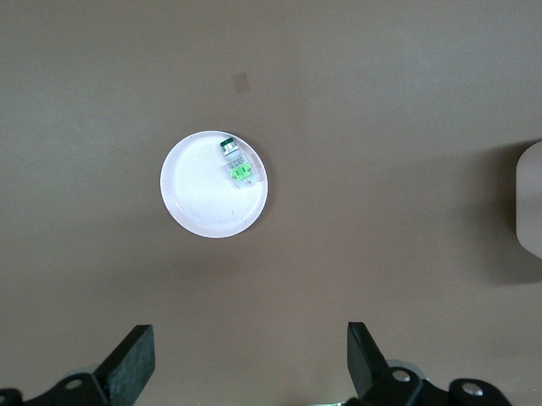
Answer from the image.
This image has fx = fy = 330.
From the lens, the spot at pixel (399, 125) is about 54 cm away.
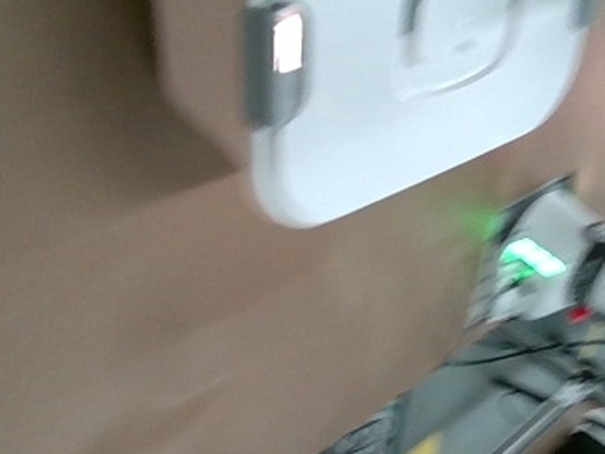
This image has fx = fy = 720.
From the lens, the spot at pixel (25, 239) is about 53 cm away.
